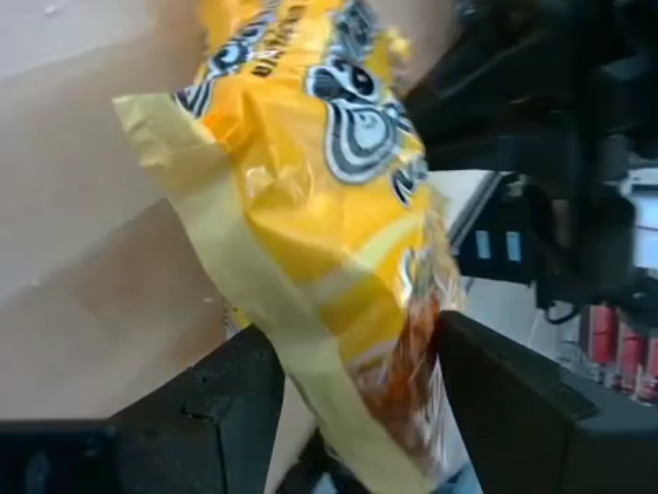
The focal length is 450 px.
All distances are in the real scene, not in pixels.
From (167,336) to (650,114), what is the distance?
0.179m

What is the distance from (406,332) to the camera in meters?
0.090

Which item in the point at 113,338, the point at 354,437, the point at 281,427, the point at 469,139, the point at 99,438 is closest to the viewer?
the point at 99,438

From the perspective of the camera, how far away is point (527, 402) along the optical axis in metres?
0.068

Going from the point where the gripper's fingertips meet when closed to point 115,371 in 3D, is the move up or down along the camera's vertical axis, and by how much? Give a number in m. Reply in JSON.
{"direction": "down", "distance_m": 0.019}

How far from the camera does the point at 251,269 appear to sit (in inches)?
3.22

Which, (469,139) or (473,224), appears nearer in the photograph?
(469,139)

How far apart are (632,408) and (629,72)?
125 millimetres

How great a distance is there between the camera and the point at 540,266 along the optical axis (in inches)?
23.16

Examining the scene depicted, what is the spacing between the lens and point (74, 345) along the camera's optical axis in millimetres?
127

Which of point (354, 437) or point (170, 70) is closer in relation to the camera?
point (354, 437)

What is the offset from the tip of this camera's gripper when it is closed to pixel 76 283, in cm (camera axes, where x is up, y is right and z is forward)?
(1.0, -8.2, 1.7)

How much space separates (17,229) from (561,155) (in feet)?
0.582

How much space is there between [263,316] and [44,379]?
7.9 cm

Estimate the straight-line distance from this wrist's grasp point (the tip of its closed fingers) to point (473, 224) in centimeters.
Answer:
52.5

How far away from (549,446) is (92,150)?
131 mm

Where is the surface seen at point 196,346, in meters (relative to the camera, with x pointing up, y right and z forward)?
(-0.037, -0.049, 0.163)

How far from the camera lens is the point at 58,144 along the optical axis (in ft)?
0.390

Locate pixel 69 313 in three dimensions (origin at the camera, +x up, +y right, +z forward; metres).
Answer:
(-0.019, -0.075, 0.126)

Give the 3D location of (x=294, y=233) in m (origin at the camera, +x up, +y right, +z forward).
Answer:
(0.002, -0.006, 0.078)

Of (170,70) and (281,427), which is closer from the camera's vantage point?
(170,70)

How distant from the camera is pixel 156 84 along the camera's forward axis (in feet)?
0.460

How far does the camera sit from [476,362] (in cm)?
8.4

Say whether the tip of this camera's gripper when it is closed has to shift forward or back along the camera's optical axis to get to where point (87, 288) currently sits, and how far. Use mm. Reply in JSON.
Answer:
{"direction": "forward", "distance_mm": 20}

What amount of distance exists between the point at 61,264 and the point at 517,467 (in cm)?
12.1

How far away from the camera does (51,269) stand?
4.75 inches

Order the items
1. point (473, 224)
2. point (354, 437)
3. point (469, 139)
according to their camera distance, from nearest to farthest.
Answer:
1. point (354, 437)
2. point (469, 139)
3. point (473, 224)
